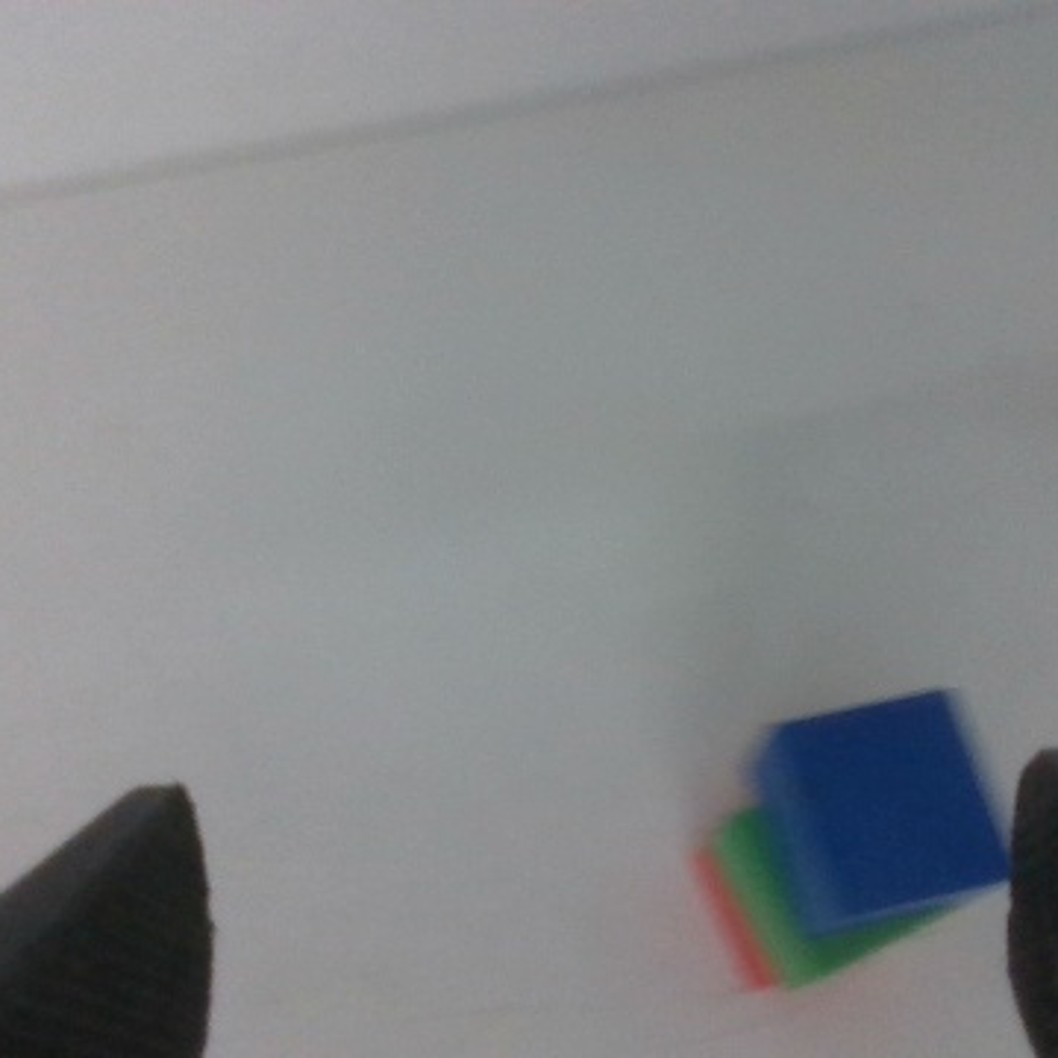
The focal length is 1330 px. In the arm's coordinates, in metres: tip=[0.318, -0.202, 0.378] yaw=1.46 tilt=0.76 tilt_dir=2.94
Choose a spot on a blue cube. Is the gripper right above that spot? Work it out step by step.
Blue cube: pixel (886, 800)
Where the gripper would land: (517, 1032)
Error right in the image ≈ 0.087 m
Error up in the image ≈ 0.047 m
Image right, in the arm's axes = (cos(yaw), sin(yaw)) = (cos(1.46), sin(1.46)) = (0.111, 0.994)
Image up, in the arm's axes = (-sin(yaw), cos(yaw)) = (-0.994, 0.111)
Move = error right * image right + error up * image up = 0.087 * (0.111, 0.994) + 0.047 * (-0.994, 0.111) = (-0.037, 0.092) m
Goal = tip + move = (0.318, -0.202) + (-0.037, 0.092) = (0.281, -0.110) m
Distance to move = sqrt((-0.037)^2 + 0.092^2) = 0.099 m
Lined up (within 0.02 m)? 0.099 >= 0.02, so no
